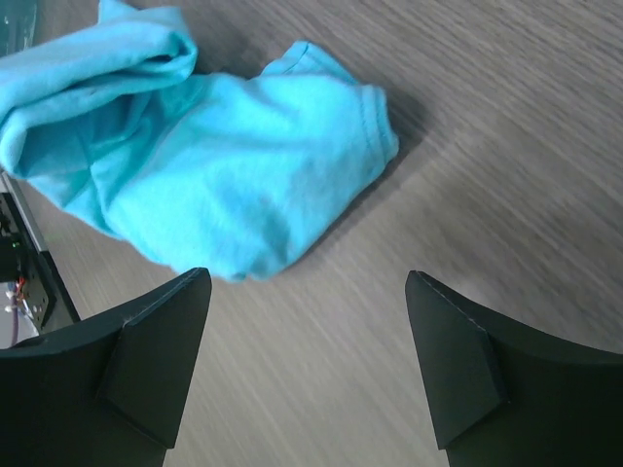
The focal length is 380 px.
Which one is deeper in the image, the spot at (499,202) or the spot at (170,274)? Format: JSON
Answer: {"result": "spot at (170,274)"}
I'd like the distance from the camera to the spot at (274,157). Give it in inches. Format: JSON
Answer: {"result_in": 7.2}
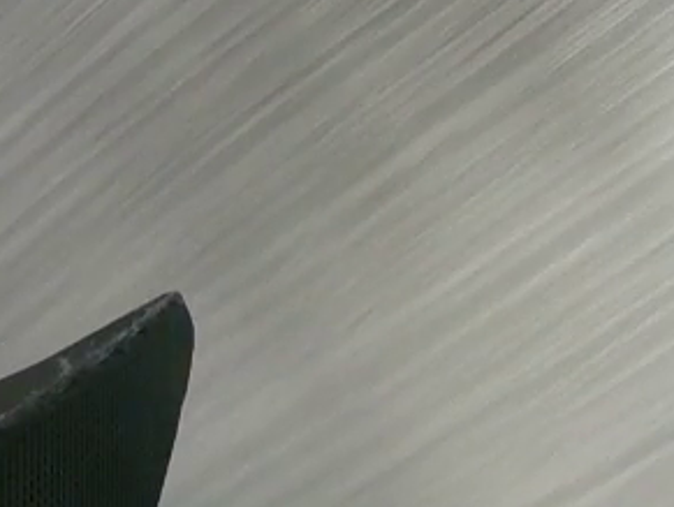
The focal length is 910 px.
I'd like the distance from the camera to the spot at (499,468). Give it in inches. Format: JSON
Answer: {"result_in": 14.5}
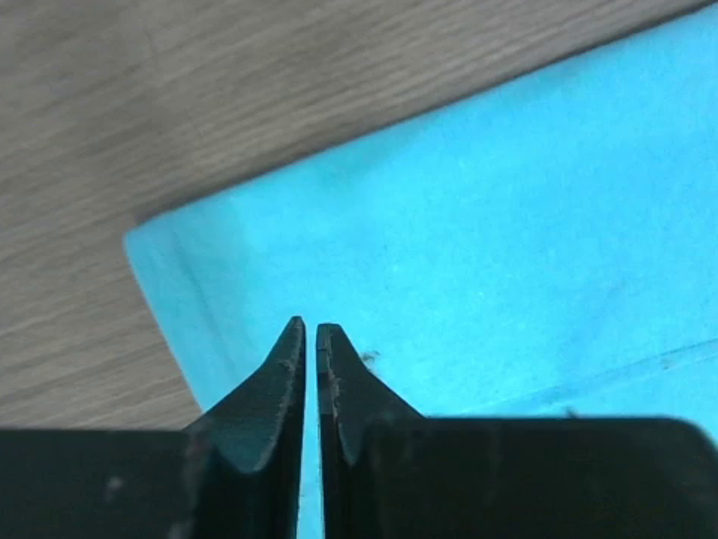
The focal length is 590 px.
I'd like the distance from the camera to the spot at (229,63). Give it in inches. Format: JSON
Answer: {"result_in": 7.7}
